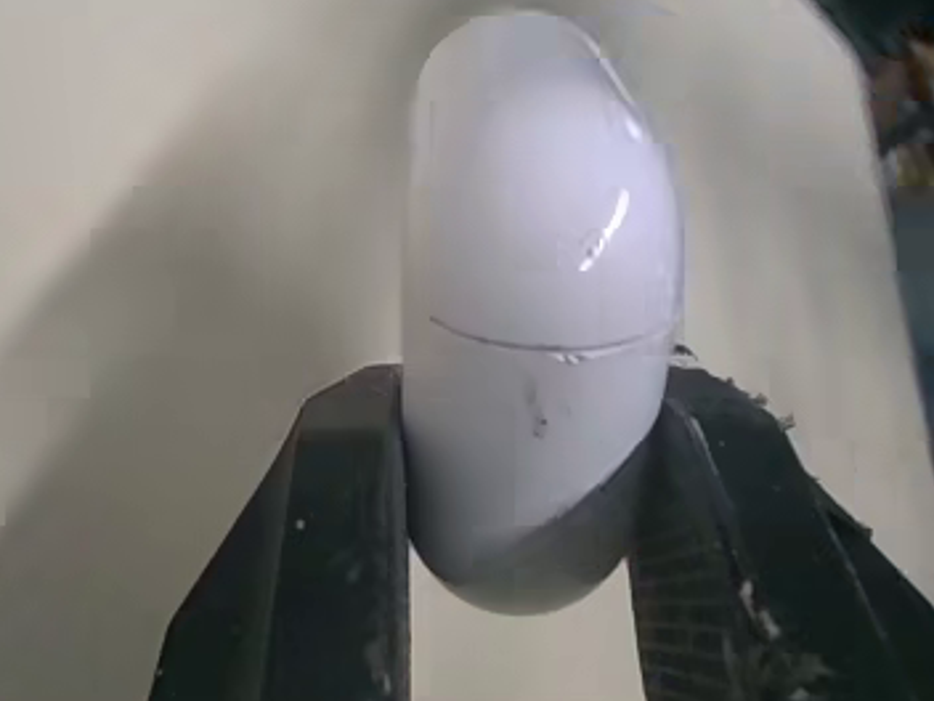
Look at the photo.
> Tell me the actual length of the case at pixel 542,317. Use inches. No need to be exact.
2
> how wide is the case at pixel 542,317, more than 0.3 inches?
Yes.
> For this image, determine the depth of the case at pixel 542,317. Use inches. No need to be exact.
3
